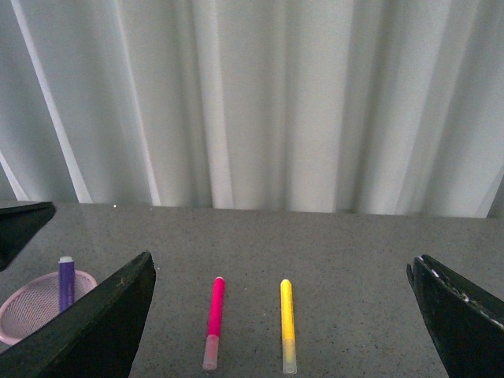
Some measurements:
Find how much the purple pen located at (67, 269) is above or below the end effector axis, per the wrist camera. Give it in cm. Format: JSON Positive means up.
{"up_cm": -17.5}

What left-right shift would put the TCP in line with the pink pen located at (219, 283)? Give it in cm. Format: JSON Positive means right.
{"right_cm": -5.7}

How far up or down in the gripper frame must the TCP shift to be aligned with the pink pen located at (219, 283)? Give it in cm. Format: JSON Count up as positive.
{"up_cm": -27.6}

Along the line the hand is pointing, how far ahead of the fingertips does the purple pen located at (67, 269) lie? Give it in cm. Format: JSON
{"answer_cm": 17.8}

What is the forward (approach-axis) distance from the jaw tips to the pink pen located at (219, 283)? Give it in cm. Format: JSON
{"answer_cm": 25.5}

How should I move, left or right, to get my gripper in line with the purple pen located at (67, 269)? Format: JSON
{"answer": "left"}

